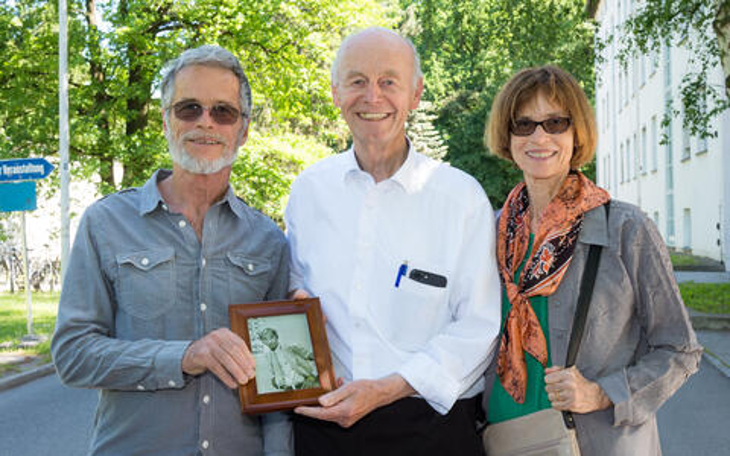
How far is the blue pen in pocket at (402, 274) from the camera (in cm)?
287.1
